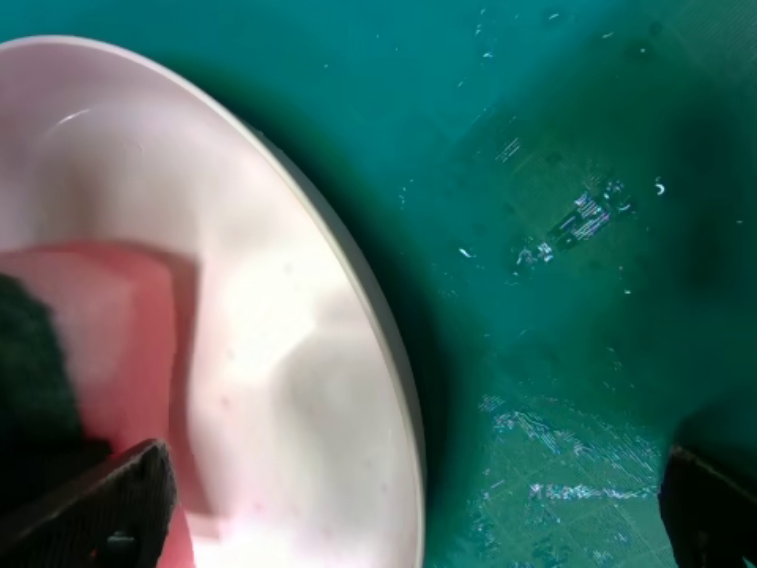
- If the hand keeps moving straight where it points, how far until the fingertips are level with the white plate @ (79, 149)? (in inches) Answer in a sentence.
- The forward distance from the fingertips along the approach axis to the white plate is 2.8 in.
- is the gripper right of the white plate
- Yes.
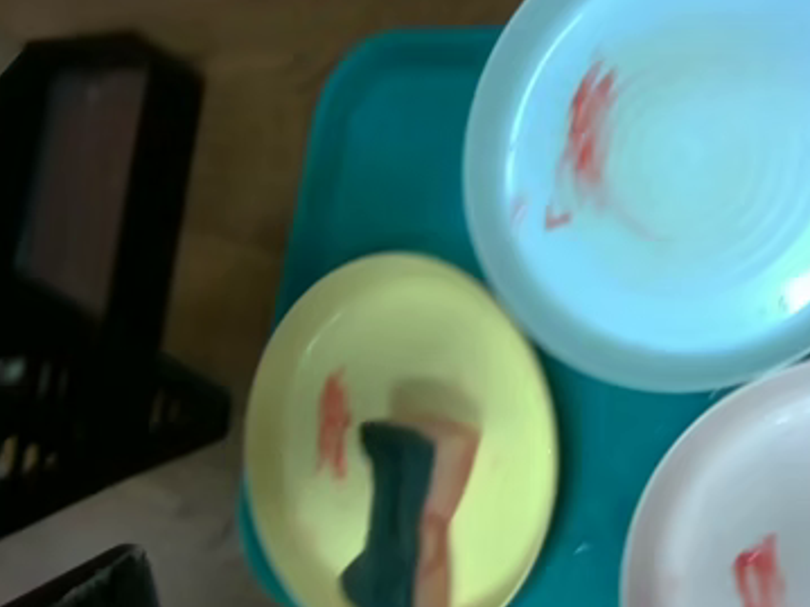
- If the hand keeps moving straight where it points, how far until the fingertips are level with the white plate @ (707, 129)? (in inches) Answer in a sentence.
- The forward distance from the fingertips along the approach axis to the white plate @ (707, 129) is 9.0 in.
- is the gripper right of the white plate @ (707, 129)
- No.
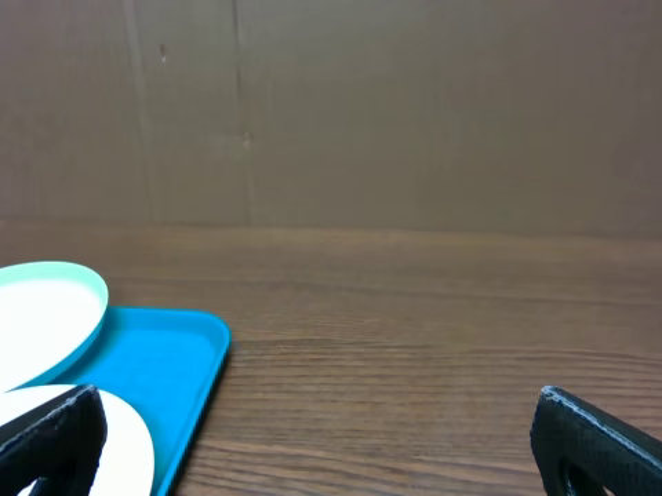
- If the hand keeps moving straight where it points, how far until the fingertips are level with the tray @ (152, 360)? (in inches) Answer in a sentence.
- The forward distance from the fingertips along the approach axis to the tray is 9.1 in.
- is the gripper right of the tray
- Yes.
